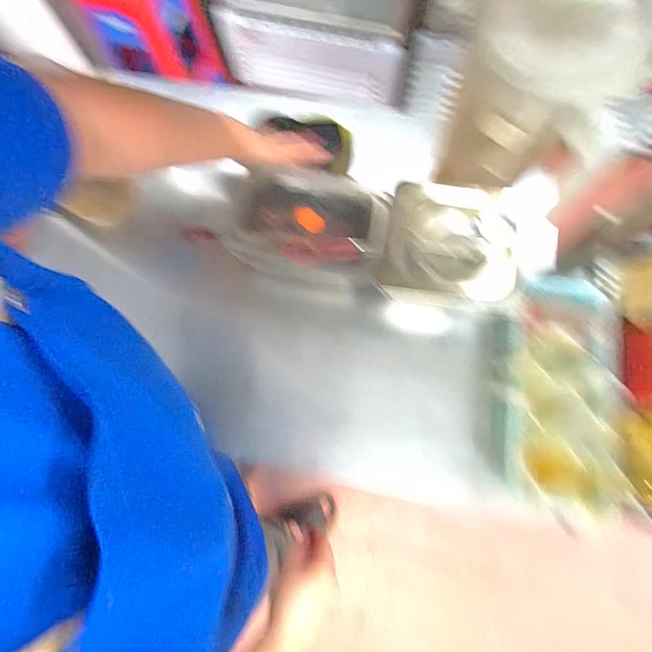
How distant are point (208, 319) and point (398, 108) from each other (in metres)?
1.322

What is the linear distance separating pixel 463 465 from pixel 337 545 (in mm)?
633

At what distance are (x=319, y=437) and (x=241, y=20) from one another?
161.1 centimetres

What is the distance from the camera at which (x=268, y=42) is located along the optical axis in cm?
140.4

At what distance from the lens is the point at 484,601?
3.843 feet

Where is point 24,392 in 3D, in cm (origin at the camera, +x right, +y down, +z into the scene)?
(-15.9, 3.5, 17.9)

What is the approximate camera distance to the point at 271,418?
3.014 feet

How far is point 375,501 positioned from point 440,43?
1717 mm

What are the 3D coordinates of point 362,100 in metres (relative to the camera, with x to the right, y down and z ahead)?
(0.163, -1.019, 1.537)

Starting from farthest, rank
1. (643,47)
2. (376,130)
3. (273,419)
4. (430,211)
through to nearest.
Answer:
(376,130) → (273,419) → (430,211) → (643,47)

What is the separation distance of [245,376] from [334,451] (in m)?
0.314

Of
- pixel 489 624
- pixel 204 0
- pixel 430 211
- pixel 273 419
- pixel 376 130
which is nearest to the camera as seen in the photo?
pixel 430 211

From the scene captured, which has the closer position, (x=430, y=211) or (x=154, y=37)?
(x=430, y=211)

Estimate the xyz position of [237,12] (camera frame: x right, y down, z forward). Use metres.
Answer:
(-0.348, -1.231, 1.337)

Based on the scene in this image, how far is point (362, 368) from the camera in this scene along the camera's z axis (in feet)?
2.899

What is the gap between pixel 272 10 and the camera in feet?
4.274

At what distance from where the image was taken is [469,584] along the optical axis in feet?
3.816

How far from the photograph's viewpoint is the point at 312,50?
4.574ft

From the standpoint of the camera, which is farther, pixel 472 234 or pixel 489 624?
pixel 489 624

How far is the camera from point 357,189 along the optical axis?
0.461 meters

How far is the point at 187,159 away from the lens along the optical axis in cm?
42.3

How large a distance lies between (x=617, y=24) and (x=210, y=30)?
162.8cm

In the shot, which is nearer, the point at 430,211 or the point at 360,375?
the point at 430,211
